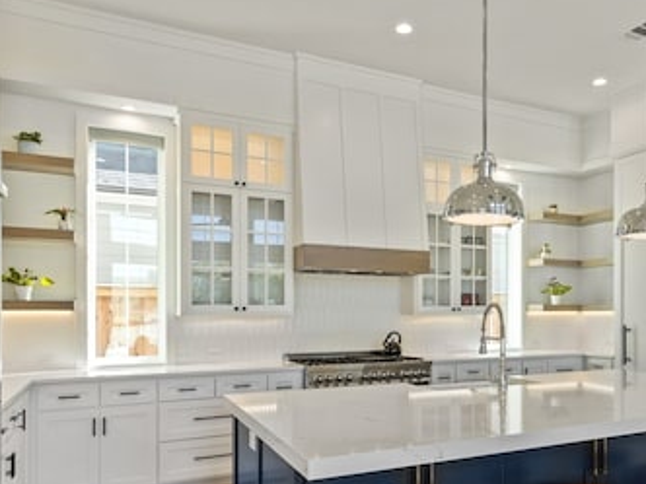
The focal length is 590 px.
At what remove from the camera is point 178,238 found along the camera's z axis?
4654 mm

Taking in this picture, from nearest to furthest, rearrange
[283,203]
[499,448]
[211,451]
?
[499,448], [211,451], [283,203]

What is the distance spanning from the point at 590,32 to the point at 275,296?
3.14m

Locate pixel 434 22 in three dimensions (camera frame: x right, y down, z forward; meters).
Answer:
(0.82, -1.55, 4.35)

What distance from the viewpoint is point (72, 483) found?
391 centimetres

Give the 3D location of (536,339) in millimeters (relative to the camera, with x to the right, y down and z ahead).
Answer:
(2313, 1054, 6124)

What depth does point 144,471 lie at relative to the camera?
4071mm

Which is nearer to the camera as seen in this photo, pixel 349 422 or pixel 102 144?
pixel 349 422

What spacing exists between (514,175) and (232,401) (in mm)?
4539

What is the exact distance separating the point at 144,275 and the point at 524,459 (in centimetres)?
343

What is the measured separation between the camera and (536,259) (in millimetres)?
6030

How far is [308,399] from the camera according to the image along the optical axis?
2.66 meters

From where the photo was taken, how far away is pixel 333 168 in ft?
16.5

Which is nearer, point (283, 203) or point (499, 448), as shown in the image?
point (499, 448)

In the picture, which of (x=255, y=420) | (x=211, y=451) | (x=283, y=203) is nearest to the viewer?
(x=255, y=420)

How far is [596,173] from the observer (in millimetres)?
6346

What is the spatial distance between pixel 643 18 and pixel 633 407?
3.06 meters

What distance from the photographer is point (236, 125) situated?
4889 mm

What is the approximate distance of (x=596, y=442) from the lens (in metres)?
2.38

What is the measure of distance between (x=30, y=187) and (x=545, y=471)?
3966 millimetres

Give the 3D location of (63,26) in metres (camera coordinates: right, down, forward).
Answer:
(-1.72, -1.43, 4.49)

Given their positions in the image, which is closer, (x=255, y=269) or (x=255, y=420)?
(x=255, y=420)

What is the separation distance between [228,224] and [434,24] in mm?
2139
